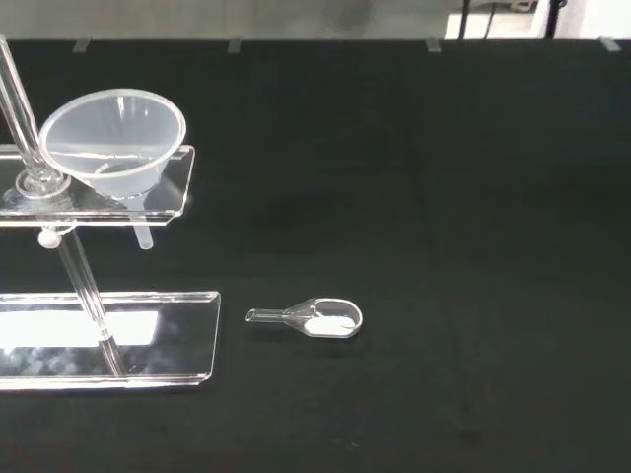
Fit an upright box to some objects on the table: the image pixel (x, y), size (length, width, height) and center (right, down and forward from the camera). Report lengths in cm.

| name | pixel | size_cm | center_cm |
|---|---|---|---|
| clear plastic scoop | [314, 317] | [10.4, 2.9, 1.6] | [-1.0, 7.5, 54.9] |

